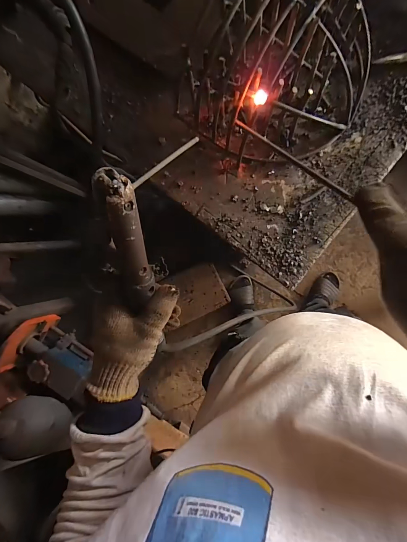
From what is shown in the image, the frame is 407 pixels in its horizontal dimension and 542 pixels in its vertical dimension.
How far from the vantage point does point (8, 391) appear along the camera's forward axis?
0.919 metres

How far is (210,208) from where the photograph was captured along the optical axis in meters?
0.365

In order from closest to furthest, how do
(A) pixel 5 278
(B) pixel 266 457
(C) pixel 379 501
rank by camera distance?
(C) pixel 379 501, (B) pixel 266 457, (A) pixel 5 278

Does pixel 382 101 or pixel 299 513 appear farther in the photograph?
pixel 382 101

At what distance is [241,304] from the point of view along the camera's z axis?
1.226 meters

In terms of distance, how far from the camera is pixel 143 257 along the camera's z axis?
0.273 metres

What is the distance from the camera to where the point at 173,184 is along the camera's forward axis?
0.370 m

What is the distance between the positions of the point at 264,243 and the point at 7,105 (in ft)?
3.352

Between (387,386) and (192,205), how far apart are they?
0.278 m

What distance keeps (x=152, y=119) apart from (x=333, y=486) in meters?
0.418

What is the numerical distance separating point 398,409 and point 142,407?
27.3cm

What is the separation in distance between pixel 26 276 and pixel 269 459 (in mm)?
1052

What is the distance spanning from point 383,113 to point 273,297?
0.953 meters

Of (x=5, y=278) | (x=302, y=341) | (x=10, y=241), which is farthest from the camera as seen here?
(x=10, y=241)

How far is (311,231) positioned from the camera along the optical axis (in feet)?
1.171

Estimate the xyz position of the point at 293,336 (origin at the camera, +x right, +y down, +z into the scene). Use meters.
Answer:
(0.095, 0.069, 0.297)

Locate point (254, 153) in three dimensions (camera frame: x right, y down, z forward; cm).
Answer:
(6.6, -15.3, 36.7)

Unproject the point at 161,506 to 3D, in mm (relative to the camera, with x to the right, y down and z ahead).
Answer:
(-27, 151, 181)

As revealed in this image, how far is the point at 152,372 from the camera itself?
4.219 feet

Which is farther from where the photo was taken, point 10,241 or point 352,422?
point 10,241

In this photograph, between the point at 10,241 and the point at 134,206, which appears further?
the point at 10,241

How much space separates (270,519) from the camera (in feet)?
0.531

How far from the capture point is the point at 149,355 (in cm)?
30.8
